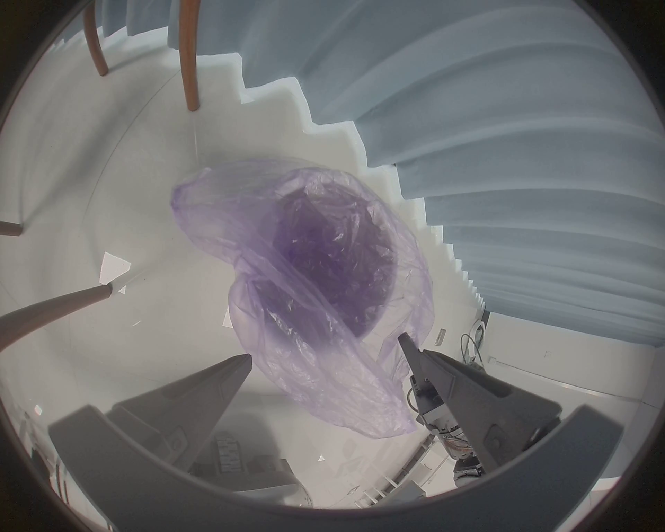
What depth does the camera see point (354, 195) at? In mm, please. 212 millimeters, roughly.
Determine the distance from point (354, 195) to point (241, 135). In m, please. roughly 0.330 meters
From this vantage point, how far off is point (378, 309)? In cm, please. Depth: 26.3 centimeters.
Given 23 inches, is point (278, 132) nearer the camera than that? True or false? true
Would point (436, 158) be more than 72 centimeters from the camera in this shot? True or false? false
